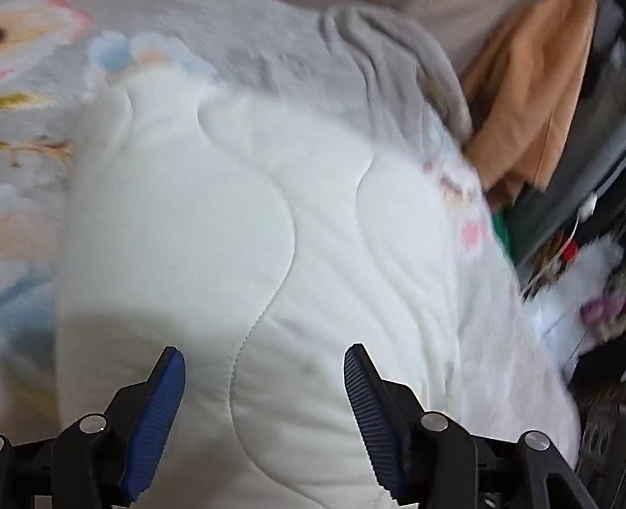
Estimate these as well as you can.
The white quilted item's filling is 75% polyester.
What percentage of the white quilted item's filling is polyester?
75%
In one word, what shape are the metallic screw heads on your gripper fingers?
Round
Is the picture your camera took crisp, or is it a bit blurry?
A bit blurry
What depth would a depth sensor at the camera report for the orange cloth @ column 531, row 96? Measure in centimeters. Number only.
57.8
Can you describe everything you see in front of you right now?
A white quilted item with wavy stitching lies on a pale, patterned fabric, with my two black-and-blue gripper fingers open over it. Grey and orange-brown cloths are bunched near the top right. Beyond the edge of the fabric, there is a cluttered area with a white cable and some dark objects.
